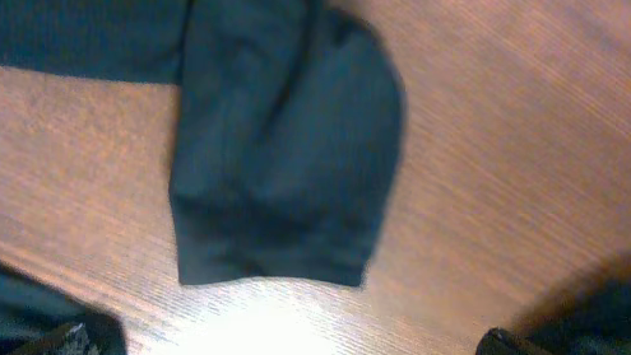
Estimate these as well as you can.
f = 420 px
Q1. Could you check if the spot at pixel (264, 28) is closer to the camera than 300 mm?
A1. yes

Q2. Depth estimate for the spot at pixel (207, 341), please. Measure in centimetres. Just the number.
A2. 24.9

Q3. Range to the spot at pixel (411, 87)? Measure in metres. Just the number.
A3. 0.264

